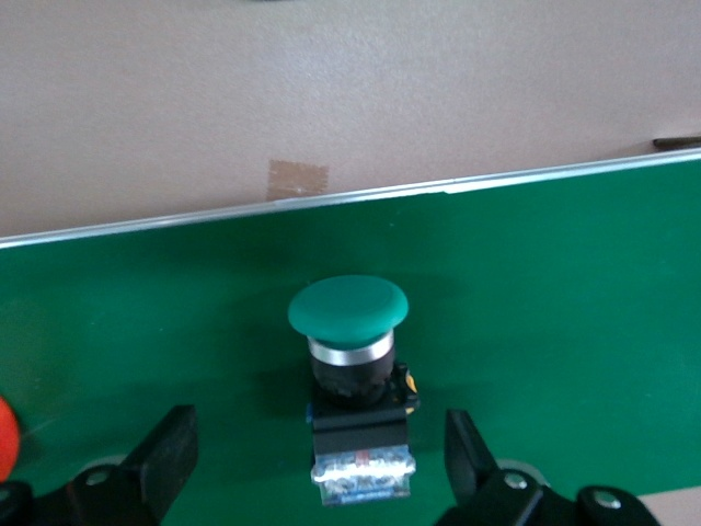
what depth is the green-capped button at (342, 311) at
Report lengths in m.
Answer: 0.141
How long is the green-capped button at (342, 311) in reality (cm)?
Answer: 4.0
